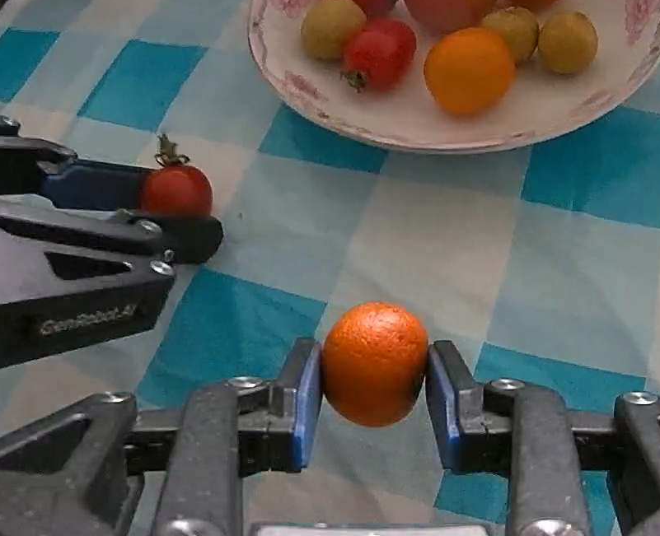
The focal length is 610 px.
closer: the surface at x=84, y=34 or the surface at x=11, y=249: The surface at x=11, y=249.
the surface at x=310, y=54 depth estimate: 253 mm.
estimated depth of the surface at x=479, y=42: 207 mm.
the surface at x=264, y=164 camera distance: 248 mm.
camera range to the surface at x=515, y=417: 90 mm.
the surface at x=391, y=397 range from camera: 131 mm.
